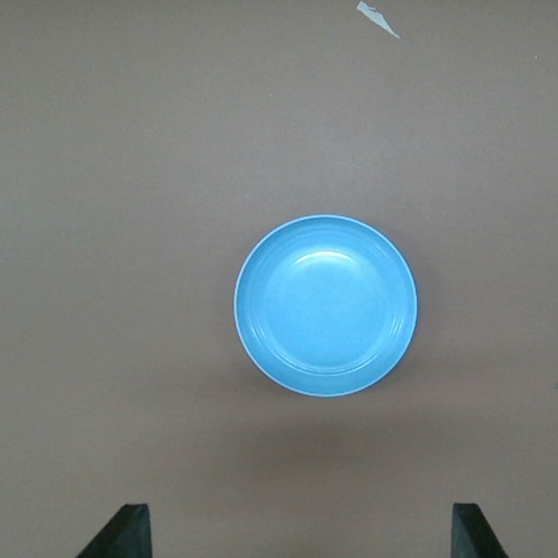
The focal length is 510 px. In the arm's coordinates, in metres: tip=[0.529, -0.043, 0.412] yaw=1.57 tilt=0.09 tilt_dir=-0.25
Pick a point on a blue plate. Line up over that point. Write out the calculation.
Blue plate: at (326, 290)
Where the gripper would land: (333, 315)
Offset right in the image: about -0.008 m
Offset up in the image: about 0.027 m
Image right, in the arm's axes = (cos(yaw), sin(yaw)) = (cos(1.57), sin(1.57)) = (0.001, 1.000)
Image up, in the arm's axes = (-sin(yaw), cos(yaw)) = (-1.000, 0.001)
Move = offset right * image right + offset up * image up = -0.008 * (0.001, 1.000) + 0.027 * (-1.000, 0.001) = (-0.027, -0.008) m
Target = tip + move = (0.529, -0.043) + (-0.027, -0.008) = (0.502, -0.051) m
Length of the move = sqrt((-0.027)^2 + (-0.008)^2) = 0.028 m
Lined up already (within 0.02 m)? 0.028 >= 0.02, so no
